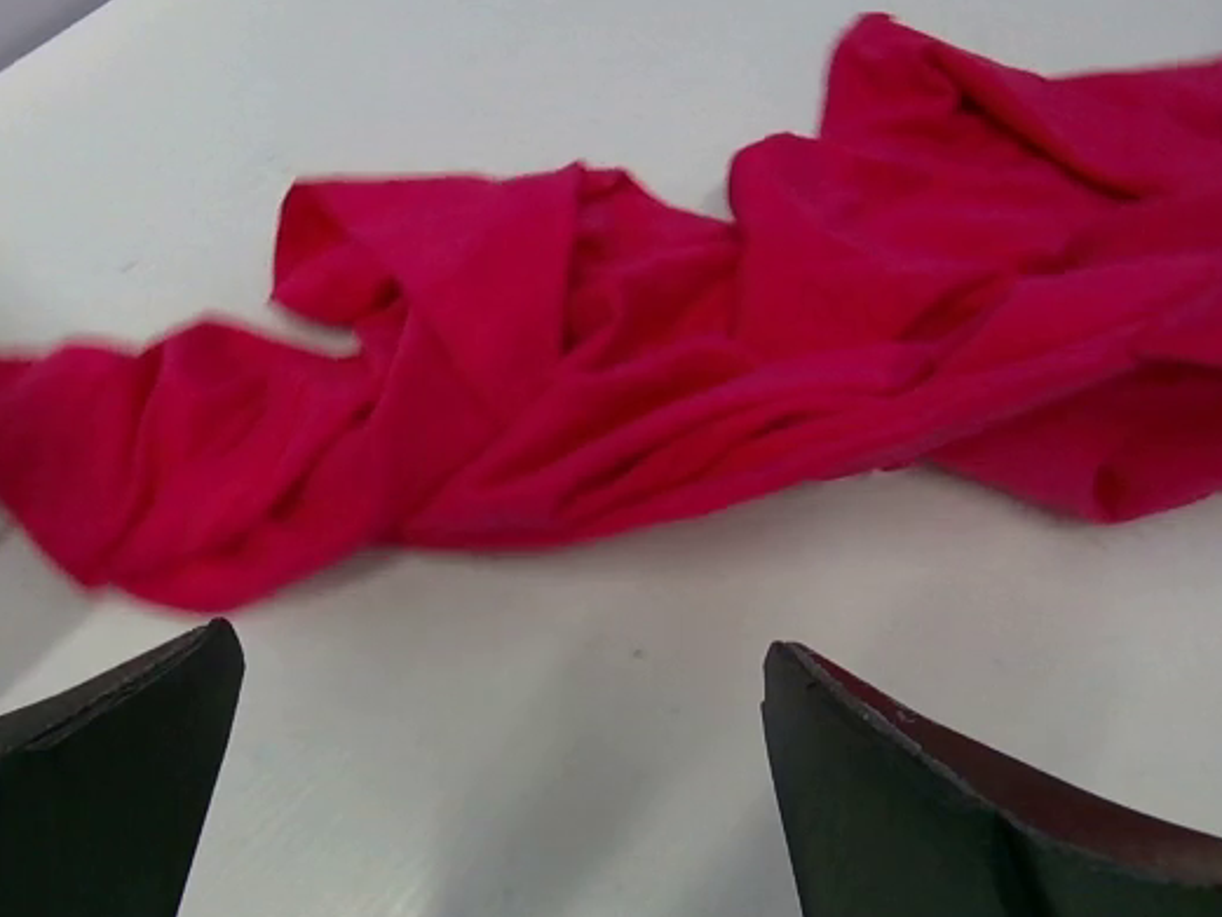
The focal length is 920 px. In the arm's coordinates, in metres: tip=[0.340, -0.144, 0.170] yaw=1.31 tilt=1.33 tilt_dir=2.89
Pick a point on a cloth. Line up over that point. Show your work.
Cloth: pixel (1012, 280)
Spot straight below the gripper: (540, 815)
Offset right in the image ≈ 0.175 m
Offset up in the image ≈ 0.187 m
Image right, in the arm's axes = (cos(yaw), sin(yaw)) = (cos(1.31), sin(1.31)) = (0.258, 0.966)
Image up, in the arm's axes = (-sin(yaw), cos(yaw)) = (-0.966, 0.258)
Move = offset right * image right + offset up * image up = 0.175 * (0.258, 0.966) + 0.187 * (-0.966, 0.258) = (-0.135, 0.217) m
Goal = tip + move = (0.340, -0.144) + (-0.135, 0.217) = (0.205, 0.073) m
Distance to move = sqrt((-0.135)^2 + 0.217^2) = 0.256 m
Lined up already (within 0.02 m)? 0.256 >= 0.02, so no
